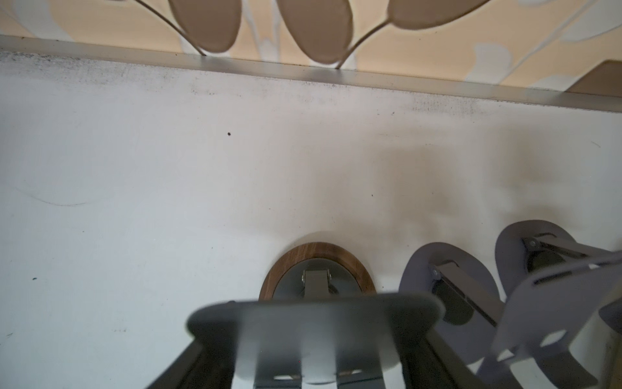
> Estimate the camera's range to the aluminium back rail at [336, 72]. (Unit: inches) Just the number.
9.8
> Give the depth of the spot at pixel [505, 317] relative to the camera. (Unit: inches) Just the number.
3.9
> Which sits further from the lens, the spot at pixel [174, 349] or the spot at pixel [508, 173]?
spot at pixel [508, 173]
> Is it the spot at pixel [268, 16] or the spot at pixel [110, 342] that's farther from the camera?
spot at pixel [268, 16]
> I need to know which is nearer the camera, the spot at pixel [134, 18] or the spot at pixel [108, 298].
spot at pixel [108, 298]
